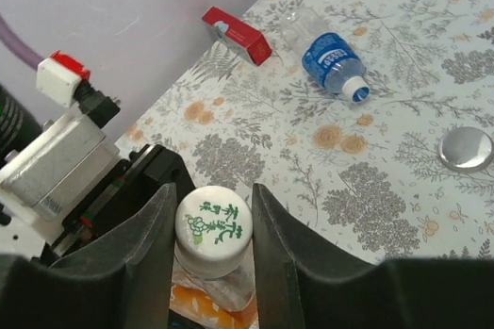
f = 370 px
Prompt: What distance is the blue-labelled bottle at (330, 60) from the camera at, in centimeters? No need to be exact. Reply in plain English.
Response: About 51 cm.

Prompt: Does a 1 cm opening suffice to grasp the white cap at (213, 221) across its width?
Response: No

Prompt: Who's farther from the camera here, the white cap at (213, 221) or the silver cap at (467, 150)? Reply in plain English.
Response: It's the silver cap.

